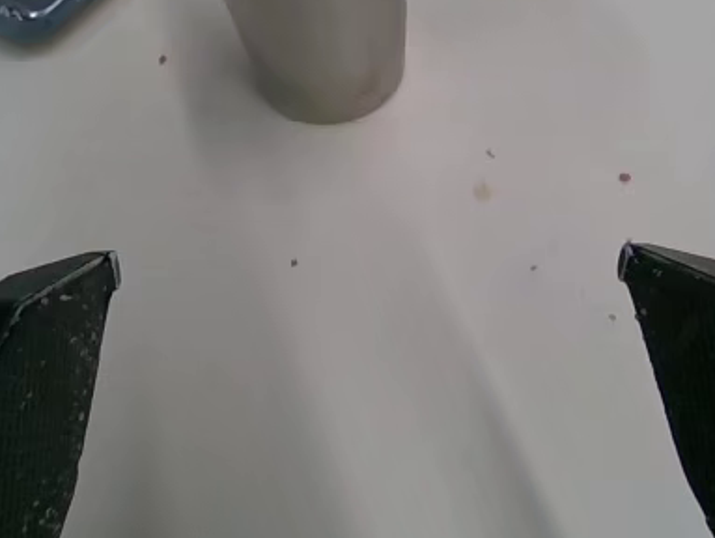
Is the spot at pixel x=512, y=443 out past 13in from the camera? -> No
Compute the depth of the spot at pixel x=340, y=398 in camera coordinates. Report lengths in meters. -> 0.198m
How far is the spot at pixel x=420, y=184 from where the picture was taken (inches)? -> 9.0in
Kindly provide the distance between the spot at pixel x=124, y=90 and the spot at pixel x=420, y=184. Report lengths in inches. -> 4.5in
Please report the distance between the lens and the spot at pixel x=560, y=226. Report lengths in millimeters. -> 216mm
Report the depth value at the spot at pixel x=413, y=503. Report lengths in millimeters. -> 183mm
